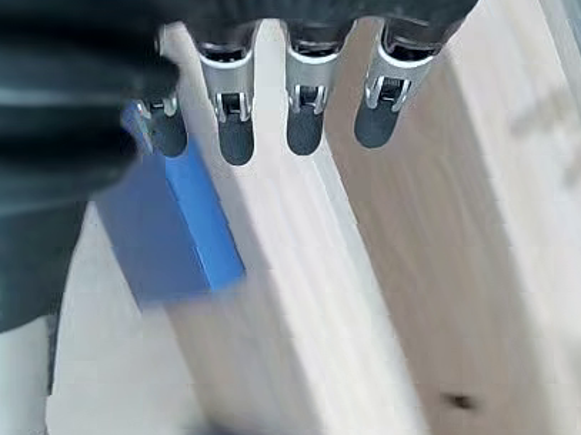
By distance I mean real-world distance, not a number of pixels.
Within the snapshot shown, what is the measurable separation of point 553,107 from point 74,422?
0.638 meters

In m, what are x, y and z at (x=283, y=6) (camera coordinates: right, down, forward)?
(-0.002, -0.037, 0.084)

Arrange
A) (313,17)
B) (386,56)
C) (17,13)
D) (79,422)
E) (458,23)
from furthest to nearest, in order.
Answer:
(79,422) > (386,56) > (458,23) > (313,17) > (17,13)

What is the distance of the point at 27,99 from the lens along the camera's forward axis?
0.044 meters

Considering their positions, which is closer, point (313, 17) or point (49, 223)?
point (49, 223)

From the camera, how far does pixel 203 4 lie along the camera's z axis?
0.215 feet

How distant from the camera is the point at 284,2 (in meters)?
0.082

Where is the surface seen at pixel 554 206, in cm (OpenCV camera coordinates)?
(30.2, -1.1, 59.2)

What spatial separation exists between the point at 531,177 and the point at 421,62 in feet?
1.673

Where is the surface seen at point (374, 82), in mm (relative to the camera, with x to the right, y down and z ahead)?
(27, -46, 163)

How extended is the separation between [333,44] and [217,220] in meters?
0.241

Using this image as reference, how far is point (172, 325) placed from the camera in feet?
1.773

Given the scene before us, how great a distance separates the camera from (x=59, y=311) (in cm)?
7.0

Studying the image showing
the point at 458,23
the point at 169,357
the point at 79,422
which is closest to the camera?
the point at 458,23

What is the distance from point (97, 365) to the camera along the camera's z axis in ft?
1.590

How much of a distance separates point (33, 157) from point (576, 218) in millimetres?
640

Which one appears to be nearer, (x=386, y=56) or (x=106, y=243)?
(x=386, y=56)

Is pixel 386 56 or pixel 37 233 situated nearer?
pixel 37 233

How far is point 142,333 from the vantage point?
523 millimetres

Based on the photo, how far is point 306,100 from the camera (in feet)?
0.575

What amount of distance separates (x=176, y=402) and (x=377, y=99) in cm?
48.8

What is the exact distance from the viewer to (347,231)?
29.9 cm

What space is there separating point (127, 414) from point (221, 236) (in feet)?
0.938
